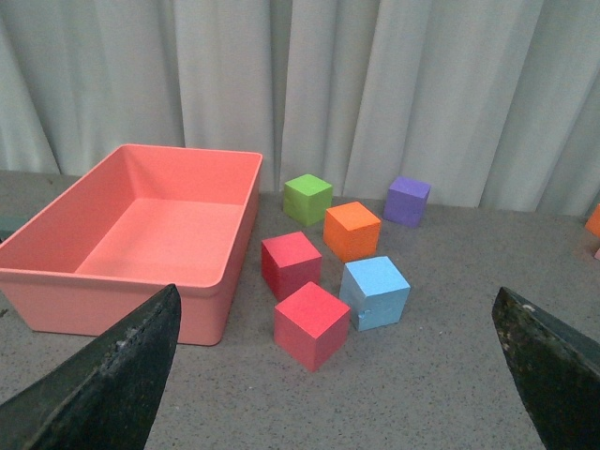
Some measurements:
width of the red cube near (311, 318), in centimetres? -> 8.3
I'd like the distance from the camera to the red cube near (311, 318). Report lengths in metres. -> 0.386
